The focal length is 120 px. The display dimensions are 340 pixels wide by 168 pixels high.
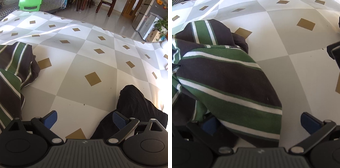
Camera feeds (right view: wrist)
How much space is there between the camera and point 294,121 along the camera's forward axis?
162 millimetres

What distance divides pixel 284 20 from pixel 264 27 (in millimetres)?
63

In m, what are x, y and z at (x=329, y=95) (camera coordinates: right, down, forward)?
(0.119, 0.019, 0.172)

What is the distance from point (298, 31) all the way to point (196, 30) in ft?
0.722

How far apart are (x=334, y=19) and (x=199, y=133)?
1.392ft

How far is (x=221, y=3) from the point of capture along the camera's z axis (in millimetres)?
472

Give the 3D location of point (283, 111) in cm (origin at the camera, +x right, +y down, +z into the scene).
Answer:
(4.0, 4.0, 17.2)

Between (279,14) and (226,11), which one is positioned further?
(226,11)

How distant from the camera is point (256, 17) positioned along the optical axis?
30.6 cm

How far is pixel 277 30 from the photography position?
26.6 cm

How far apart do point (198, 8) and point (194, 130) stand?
0.660 meters

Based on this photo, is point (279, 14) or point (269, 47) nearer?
point (269, 47)

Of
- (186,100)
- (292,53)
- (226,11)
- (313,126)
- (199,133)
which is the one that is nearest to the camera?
(199,133)

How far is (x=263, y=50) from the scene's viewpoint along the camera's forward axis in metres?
0.238

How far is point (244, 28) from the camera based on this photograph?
0.284 meters

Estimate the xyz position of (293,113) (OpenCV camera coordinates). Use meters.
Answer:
(0.055, 0.043, 0.168)

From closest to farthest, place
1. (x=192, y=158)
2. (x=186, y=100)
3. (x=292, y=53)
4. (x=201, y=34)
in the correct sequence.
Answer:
(x=192, y=158) → (x=186, y=100) → (x=201, y=34) → (x=292, y=53)

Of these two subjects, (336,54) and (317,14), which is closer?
(336,54)

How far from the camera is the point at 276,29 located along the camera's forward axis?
0.268 metres

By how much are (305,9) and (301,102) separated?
311 millimetres

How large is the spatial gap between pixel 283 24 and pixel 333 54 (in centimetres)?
24.0

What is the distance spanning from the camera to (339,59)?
68 mm

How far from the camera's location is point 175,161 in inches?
1.70
